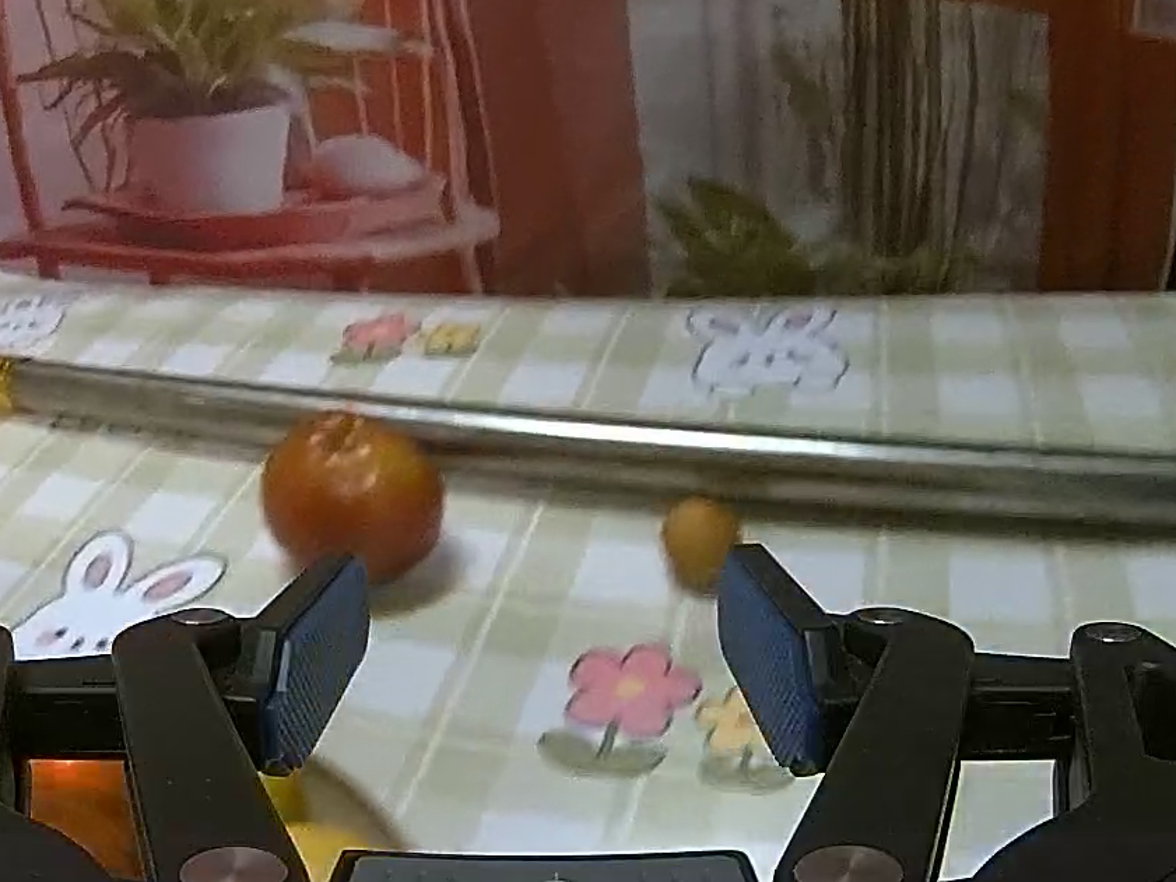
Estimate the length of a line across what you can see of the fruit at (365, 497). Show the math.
Physical size ≈ 6.6 cm
Opposite edges: (261, 473), (441, 515)
Apparent size = sqrt((441 - 261)^2 + (515 - 473)^2) = 185 px
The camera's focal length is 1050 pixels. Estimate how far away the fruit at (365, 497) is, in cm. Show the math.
Distance = focal length * physical size / apparent size = 1050 * 6.6 / 185 = 37.5 cm
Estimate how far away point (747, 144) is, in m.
0.693
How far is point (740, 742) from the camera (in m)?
0.288
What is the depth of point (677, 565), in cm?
34.7
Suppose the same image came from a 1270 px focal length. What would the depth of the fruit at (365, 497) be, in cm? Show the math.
Distance = focal length * physical size / apparent size = 1270 * 6.6 / 185 = 45.3 cm
